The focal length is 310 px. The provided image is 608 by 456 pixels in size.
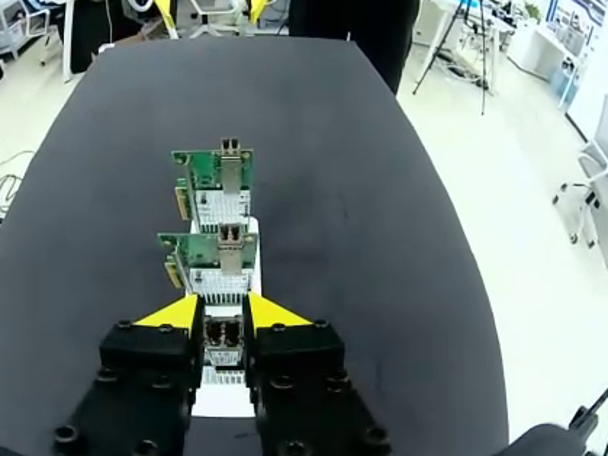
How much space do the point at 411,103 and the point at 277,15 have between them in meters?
1.312

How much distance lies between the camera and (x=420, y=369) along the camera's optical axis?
29.6 centimetres

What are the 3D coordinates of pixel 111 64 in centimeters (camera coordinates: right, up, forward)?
(-43.0, 37.3, 52.7)

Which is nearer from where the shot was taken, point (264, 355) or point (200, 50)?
point (264, 355)

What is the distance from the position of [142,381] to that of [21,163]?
2.027 meters

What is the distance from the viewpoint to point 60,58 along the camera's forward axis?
187.6cm

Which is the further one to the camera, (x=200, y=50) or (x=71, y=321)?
(x=200, y=50)

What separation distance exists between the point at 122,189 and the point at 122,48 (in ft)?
1.610

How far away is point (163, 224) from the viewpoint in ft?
1.127

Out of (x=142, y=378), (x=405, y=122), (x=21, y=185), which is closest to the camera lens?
(x=142, y=378)

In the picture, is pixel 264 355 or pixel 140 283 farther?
pixel 140 283

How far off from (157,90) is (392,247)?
0.485 meters

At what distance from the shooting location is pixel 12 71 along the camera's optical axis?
1742 mm

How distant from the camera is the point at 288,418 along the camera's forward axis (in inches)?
2.79

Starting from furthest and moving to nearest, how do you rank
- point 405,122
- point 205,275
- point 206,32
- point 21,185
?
point 206,32, point 405,122, point 21,185, point 205,275

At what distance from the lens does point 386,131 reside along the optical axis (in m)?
0.493

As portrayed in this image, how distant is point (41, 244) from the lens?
29.1 cm

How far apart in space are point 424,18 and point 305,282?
3200mm

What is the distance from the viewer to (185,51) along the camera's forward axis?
57.4 centimetres

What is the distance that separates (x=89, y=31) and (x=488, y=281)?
3.070 metres

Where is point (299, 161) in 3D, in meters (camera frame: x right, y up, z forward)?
(-0.005, 0.093, 0.429)

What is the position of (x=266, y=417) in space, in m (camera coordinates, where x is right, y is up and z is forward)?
(-0.007, -0.052, 0.071)

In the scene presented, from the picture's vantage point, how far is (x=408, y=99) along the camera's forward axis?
6.693ft
